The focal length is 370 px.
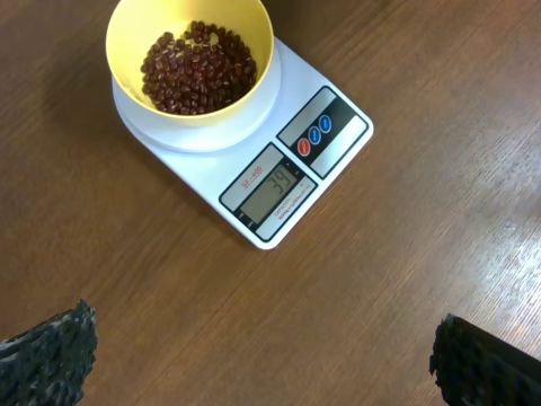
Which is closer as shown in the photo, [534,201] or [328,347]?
[328,347]

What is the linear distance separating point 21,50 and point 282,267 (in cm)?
32.0

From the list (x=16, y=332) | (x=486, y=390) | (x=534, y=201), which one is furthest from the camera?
(x=534, y=201)

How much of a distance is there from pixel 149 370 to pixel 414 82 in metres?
0.353

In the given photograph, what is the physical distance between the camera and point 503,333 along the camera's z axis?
1.028 feet

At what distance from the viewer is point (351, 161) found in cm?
33.7

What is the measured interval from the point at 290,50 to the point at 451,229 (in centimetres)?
21.9

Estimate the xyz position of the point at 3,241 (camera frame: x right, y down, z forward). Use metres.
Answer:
(-0.227, 0.033, 0.309)

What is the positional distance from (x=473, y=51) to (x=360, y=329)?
0.976ft

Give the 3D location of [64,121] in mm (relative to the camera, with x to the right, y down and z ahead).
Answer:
(-188, -75, 333)

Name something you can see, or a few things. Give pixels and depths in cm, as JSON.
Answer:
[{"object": "bowl", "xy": [192, 56], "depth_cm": 30.0}, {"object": "scale", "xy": [282, 169], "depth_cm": 31.3}]

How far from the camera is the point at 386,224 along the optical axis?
1.074 ft

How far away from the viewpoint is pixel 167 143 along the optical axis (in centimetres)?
29.6

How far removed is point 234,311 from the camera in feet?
1.005

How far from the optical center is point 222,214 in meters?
0.303

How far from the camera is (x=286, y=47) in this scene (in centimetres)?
33.2

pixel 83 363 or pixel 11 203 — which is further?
pixel 11 203

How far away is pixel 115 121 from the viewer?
33.5 cm
